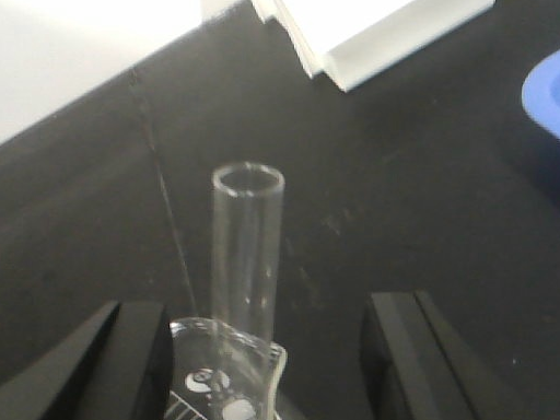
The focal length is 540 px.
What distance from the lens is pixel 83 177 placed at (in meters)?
0.50

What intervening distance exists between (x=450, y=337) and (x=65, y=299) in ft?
1.15

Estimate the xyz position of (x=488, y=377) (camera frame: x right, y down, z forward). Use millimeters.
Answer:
(32, 26, 86)

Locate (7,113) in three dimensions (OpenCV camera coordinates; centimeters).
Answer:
(-30.8, -10.9, 60.1)

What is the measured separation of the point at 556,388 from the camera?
0.22 meters

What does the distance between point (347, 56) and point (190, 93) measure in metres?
0.19

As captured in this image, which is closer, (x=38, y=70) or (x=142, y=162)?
(x=142, y=162)

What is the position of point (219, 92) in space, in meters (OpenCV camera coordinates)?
(-0.056, -0.109, 0.496)

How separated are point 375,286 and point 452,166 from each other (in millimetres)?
89

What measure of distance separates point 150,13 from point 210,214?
0.31m

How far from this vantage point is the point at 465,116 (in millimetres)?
340

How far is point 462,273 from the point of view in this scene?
271 millimetres

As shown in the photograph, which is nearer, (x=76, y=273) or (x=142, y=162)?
(x=76, y=273)

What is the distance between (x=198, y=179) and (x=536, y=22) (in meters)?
0.26

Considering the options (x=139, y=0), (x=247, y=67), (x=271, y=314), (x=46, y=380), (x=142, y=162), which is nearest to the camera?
(x=46, y=380)

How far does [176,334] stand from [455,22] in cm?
32.0

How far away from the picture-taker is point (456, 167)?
0.32 meters

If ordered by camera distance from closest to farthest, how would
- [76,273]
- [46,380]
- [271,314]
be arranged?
[46,380] → [271,314] → [76,273]

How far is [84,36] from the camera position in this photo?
22.78 inches

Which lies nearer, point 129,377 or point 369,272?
point 129,377

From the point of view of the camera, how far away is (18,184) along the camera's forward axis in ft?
1.80

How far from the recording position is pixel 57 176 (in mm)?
523

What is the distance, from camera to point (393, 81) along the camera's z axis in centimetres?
39.5
